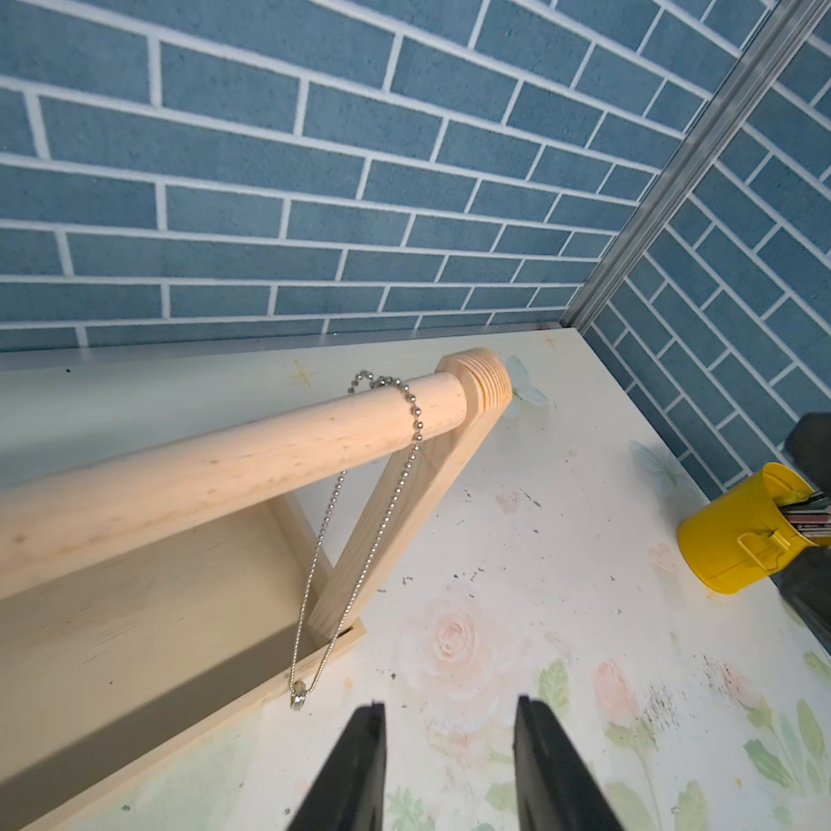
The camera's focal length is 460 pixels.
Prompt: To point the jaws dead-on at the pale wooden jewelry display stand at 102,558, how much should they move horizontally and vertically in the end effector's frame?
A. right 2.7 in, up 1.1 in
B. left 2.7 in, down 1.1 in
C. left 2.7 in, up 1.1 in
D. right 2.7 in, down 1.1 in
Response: C

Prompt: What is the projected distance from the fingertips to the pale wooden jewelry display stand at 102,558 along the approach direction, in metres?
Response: 0.010 m.

